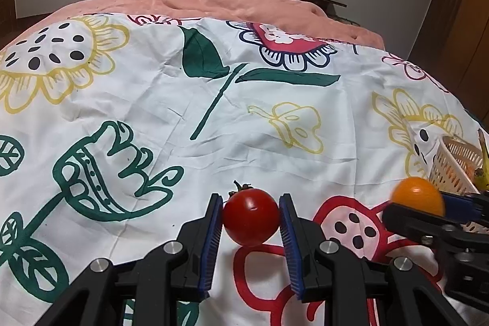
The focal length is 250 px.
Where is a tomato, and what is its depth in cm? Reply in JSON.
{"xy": [250, 217], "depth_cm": 11.1}
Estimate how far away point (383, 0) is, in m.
2.309
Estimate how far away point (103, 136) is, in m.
0.194
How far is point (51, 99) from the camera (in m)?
0.184
